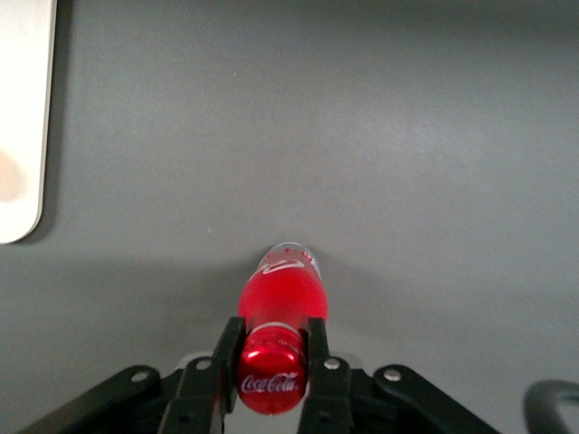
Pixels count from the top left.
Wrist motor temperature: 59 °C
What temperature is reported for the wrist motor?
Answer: The wrist motor temperature is reported as 59 °C.
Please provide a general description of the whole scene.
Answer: A black gripper reaches in from the bottom of the view, with its fingers on either side of a red Coca-Cola bottle. The bottle is above a plain grey surface. Part of a pale object with a rounded corner is visible at the upper left, and a dark curved object appears at the lower right.
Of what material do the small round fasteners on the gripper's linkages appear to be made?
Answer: Shiny metal
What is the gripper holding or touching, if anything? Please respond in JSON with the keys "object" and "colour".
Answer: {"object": "bottle", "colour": "red"}
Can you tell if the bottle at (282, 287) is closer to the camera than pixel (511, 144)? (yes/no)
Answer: yes
